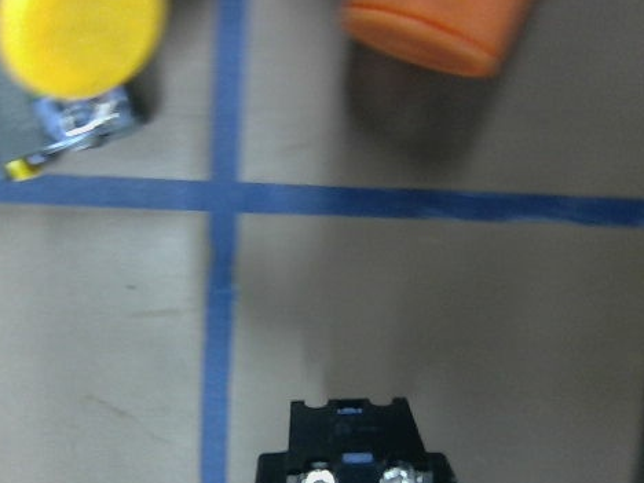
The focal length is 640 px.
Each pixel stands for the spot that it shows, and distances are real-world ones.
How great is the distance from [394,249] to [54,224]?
12.0 cm

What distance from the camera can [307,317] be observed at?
0.771 feet

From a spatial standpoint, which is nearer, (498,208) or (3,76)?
(3,76)

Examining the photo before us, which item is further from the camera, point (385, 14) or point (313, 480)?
point (385, 14)

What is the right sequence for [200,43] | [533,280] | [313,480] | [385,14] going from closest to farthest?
[313,480], [385,14], [200,43], [533,280]

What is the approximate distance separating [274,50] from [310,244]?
2.65 inches

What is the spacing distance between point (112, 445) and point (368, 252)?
4.82 inches

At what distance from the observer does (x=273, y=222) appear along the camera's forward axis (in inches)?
8.93

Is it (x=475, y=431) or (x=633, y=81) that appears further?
(x=475, y=431)

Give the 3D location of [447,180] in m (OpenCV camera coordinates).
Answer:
(0.044, -0.021, 0.227)

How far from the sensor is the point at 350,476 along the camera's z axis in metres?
0.13

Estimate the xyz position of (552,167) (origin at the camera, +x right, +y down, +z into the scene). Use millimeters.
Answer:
(81, -26, 228)

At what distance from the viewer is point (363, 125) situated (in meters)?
0.22

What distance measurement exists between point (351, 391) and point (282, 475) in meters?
0.11

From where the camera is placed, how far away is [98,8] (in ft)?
0.52

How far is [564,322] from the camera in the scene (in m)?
0.24

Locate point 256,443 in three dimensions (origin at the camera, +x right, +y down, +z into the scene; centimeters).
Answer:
(-2.5, 7.8, 24.4)

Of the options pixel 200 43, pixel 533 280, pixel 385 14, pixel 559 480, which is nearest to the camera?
pixel 385 14

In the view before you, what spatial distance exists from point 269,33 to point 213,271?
8.4cm

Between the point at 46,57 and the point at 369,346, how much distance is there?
146 mm

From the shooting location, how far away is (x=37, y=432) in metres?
0.24

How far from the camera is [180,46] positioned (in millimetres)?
212

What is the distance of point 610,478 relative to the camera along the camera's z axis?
0.26 metres
